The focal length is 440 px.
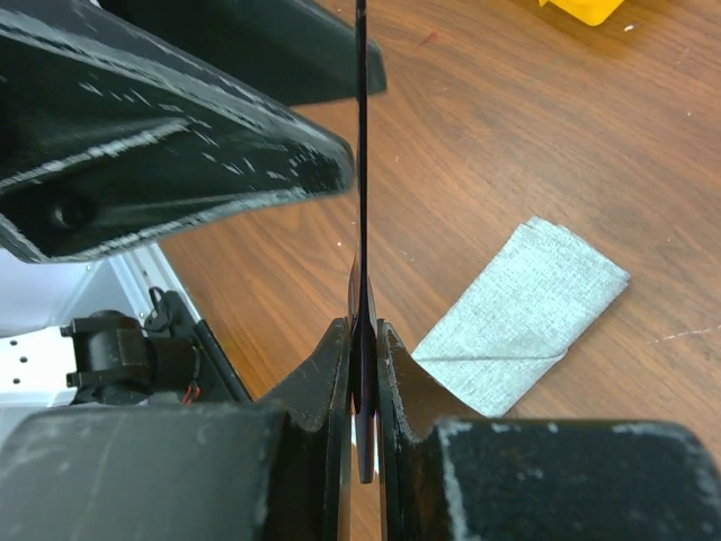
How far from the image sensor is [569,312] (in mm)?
320

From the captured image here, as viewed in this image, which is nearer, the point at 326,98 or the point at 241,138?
the point at 241,138

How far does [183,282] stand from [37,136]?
516 mm

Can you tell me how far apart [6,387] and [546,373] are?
1.427 feet

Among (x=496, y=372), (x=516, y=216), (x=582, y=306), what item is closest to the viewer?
(x=582, y=306)

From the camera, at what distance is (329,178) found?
3.91 inches

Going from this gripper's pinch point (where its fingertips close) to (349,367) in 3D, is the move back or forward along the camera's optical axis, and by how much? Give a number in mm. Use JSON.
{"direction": "back", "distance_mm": 44}

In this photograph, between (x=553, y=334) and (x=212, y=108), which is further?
(x=553, y=334)

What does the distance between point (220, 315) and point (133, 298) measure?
0.566 ft

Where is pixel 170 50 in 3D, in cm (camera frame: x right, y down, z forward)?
(-3.8, -4.4, 8.4)

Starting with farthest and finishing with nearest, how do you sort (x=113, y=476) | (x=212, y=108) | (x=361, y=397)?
(x=361, y=397)
(x=212, y=108)
(x=113, y=476)

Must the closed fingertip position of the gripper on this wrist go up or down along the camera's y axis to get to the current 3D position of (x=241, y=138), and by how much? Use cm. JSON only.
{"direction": "up", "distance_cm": 4.7}

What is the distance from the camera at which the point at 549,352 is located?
0.328 meters

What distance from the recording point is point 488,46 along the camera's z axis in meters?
0.406

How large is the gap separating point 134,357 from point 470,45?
44.1 cm

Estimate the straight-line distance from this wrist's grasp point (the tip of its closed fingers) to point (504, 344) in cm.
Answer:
22.5

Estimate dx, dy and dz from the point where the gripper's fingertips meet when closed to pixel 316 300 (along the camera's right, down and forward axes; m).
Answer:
(-0.054, 0.006, 0.314)

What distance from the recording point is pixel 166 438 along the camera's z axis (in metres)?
0.033

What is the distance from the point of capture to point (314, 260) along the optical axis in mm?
472

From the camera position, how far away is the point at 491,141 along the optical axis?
0.393 meters

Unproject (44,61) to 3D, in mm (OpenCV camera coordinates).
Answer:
(-60, -40, 81)

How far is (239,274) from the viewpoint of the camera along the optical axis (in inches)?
20.69

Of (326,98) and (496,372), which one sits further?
(496,372)

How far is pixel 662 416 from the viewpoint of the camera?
302mm

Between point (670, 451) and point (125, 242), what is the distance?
0.112 meters

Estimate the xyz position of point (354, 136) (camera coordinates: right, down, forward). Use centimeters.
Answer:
(-1.6, -14.9, 46.8)

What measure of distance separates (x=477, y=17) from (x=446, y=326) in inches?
11.54
